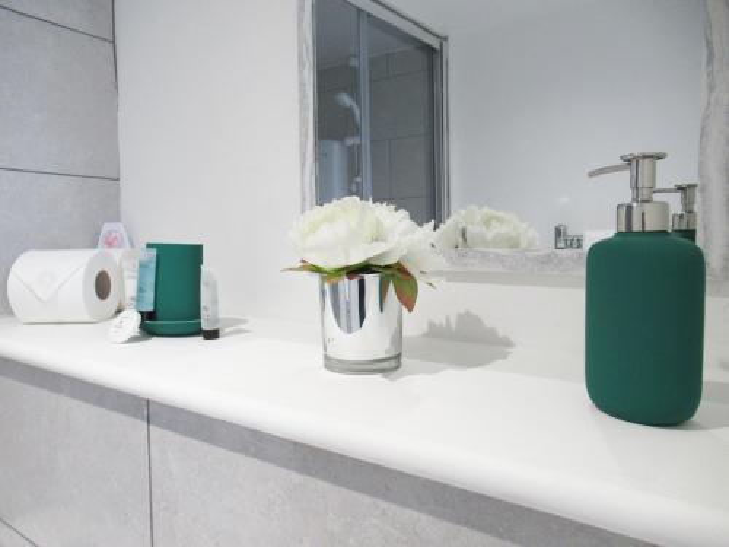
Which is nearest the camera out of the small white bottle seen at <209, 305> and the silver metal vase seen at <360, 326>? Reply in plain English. Between the small white bottle seen at <209, 305> and the silver metal vase seen at <360, 326>, the one more in the foreground is the silver metal vase.
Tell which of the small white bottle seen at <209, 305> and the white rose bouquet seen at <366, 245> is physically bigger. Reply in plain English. Of the white rose bouquet seen at <366, 245> and the small white bottle seen at <209, 305>, the bigger one in real life is the white rose bouquet.
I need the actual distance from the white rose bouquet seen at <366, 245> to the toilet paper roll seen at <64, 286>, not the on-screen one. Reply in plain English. Taking depth into account, the white rose bouquet seen at <366, 245> and the toilet paper roll seen at <64, 286> are 0.442 metres apart.
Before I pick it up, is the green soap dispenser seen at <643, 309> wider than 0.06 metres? Yes.
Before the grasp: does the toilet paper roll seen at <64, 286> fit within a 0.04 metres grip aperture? No.
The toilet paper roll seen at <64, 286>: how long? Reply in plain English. The span of the toilet paper roll seen at <64, 286> along its longest direction is 0.133 metres.
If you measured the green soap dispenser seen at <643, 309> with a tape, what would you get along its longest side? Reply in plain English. Taking its longest dimension, the green soap dispenser seen at <643, 309> measures about 0.172 metres.
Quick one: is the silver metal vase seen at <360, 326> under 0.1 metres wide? Yes.
